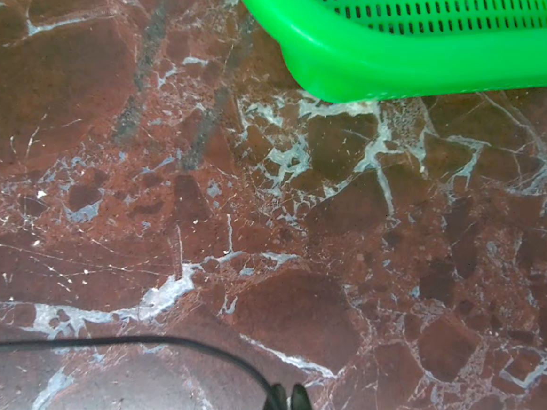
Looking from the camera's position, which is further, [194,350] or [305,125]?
[305,125]

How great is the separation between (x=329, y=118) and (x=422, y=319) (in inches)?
4.95

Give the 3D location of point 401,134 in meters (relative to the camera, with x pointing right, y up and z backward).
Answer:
(0.081, 0.041, -0.198)

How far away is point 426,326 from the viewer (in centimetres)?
18.3

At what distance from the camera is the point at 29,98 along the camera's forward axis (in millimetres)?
185

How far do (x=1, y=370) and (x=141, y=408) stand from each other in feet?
0.240

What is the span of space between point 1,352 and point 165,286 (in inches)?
3.40

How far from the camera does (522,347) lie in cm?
18.6

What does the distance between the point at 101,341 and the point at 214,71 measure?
155 mm

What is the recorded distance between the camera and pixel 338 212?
0.618ft

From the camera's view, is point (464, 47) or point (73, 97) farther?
point (73, 97)

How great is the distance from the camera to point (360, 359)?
178 millimetres

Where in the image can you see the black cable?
[38,345]

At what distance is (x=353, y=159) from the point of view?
19.4cm

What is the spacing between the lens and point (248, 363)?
0.173 m

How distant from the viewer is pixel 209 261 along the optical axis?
179 mm

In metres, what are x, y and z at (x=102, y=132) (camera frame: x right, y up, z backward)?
(-0.096, 0.038, -0.185)

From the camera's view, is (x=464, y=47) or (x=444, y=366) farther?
(x=444, y=366)
